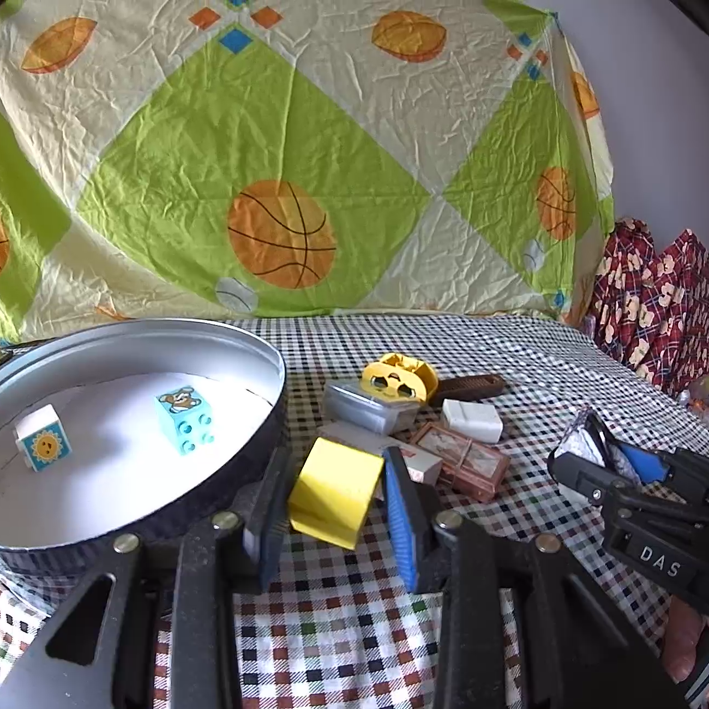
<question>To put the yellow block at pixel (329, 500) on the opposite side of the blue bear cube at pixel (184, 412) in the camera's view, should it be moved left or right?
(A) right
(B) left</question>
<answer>(B)</answer>
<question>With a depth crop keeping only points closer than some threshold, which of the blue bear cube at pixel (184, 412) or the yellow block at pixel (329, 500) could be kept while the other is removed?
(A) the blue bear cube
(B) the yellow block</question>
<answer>(B)</answer>
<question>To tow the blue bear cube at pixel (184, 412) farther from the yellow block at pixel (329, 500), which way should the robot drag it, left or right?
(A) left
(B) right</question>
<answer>(A)</answer>
